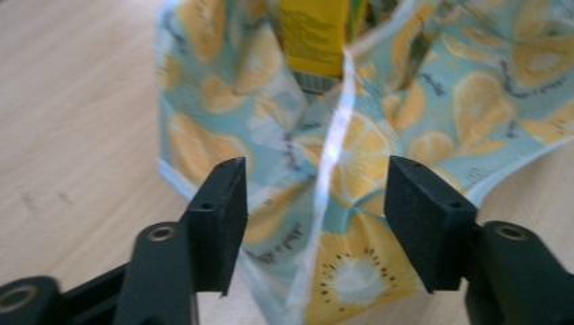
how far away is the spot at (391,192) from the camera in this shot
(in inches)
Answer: Roughly 3.7 inches from the viewpoint.
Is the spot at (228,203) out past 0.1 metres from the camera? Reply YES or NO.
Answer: NO
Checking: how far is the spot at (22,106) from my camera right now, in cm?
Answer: It's about 26.4 centimetres away.
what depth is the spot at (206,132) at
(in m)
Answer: Somewhere near 0.173 metres.
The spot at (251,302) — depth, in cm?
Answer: It's roughly 16.7 centimetres from the lens.
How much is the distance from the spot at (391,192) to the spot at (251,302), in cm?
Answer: Around 11.4 centimetres, point to point.
